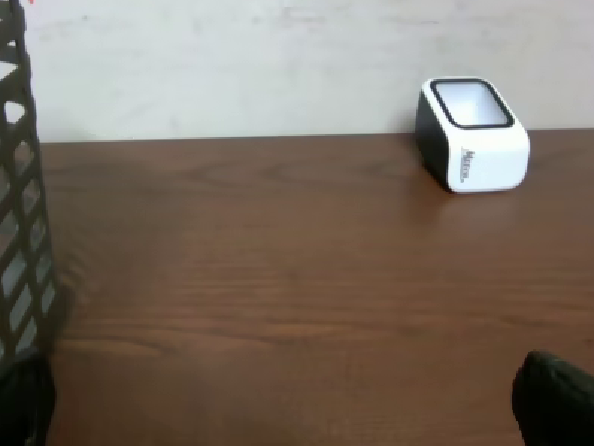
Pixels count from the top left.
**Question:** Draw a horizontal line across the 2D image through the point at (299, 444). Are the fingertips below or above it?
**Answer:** In the 2D image, the fingertips are above the point at (299, 444).

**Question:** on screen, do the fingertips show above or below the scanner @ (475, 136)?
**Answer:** The fingertips appear below the scanner @ (475, 136) in the camera image.

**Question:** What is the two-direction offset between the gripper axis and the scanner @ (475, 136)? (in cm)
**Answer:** It's 19.1 cm right and 7.7 cm down.

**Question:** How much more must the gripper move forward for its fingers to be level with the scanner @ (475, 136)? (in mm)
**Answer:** I'd say 389 mm.

